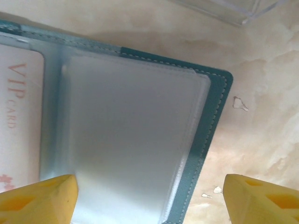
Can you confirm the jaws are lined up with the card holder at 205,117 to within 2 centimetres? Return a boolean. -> False
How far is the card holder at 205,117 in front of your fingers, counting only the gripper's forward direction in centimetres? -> Looks like 2.2 centimetres.
